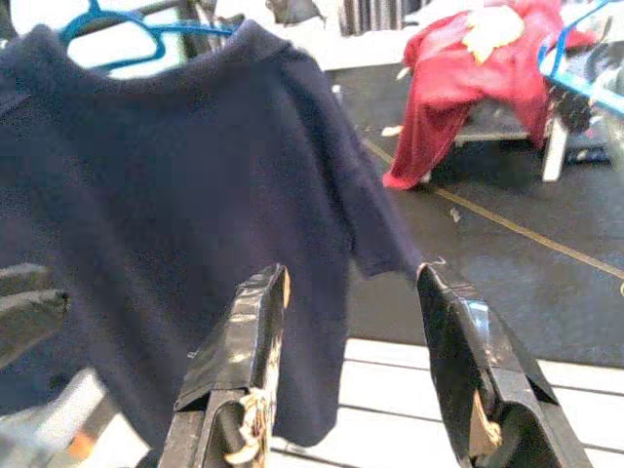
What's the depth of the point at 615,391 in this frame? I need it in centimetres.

79.7 cm

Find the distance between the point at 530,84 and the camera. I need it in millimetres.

1059 mm

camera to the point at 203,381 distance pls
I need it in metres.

0.067 m

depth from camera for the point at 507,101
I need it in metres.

1.094 m

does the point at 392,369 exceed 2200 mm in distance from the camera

Nope

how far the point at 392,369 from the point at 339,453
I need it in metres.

0.218 m

